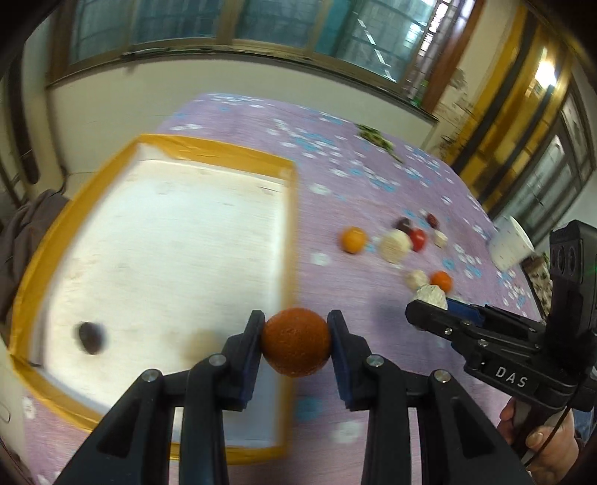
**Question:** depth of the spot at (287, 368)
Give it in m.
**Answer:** It's 0.095 m away.

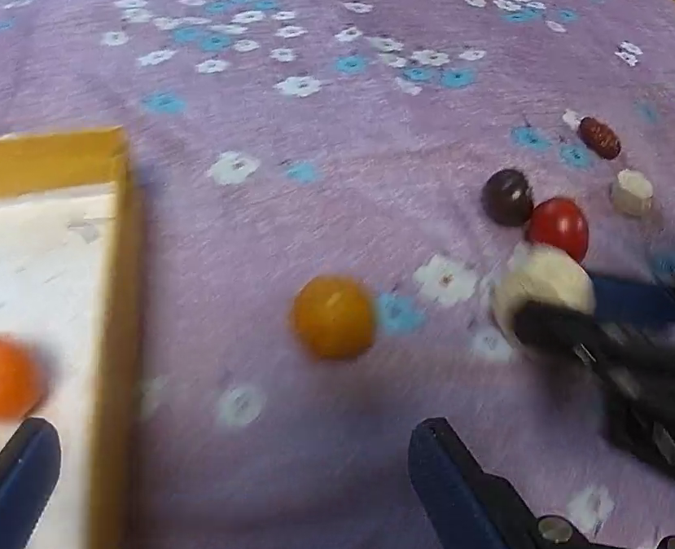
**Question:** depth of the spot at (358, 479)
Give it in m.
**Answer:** It's 0.164 m away.

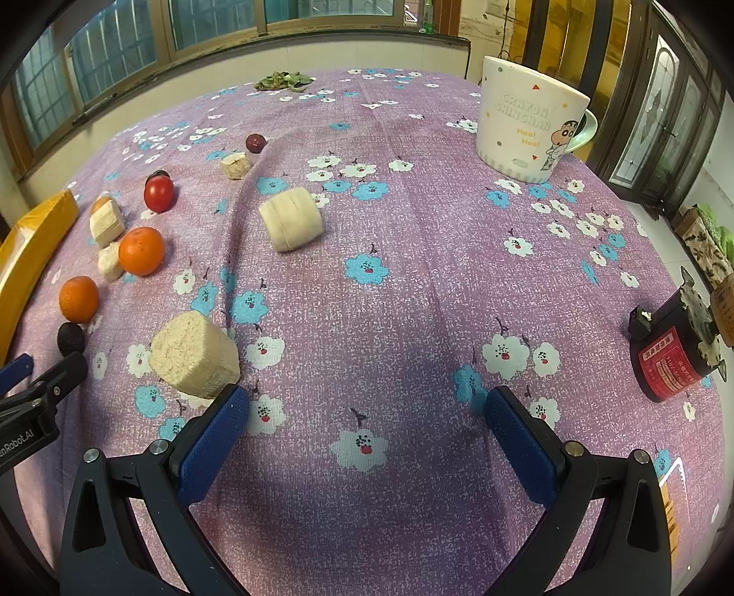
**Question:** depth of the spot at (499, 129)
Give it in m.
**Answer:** It's 0.182 m away.

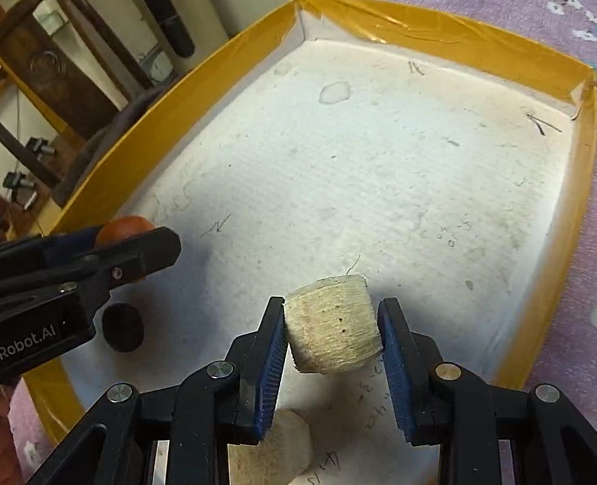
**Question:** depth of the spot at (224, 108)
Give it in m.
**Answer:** It's 0.229 m away.

